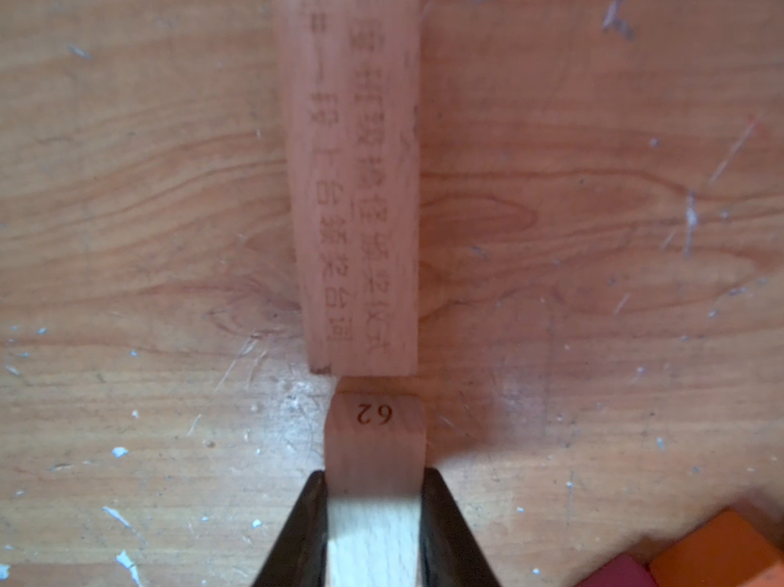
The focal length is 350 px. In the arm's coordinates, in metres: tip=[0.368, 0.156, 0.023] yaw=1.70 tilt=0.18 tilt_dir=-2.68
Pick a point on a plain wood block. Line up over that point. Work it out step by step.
Plain wood block: pixel (377, 445)
Where the gripper would land: (379, 490)
Gap right in the picture ≈ 0.000 m
Gap up in the picture ≈ 0.020 m
Picture right, in the arm's axes = (cos(yaw), sin(yaw)) = (cos(1.70), sin(1.70)) = (-0.129, 0.992)
Picture up, in the arm's axes = (-sin(yaw), cos(yaw)) = (-0.992, -0.129)
Move = gap right · picture right + gap up · picture up = 0.000 · (-0.129, 0.992) + 0.020 · (-0.992, -0.129) = (-0.020, -0.003) m
Target = tip + move = (0.368, 0.156) + (-0.020, -0.003) = (0.348, 0.153) m
Distance to move = √((-0.020)² + (-0.003)²) = 0.02022 m
Lined up before moving (within 0.02 m)? 0.02022 ≥ 0.02, so no
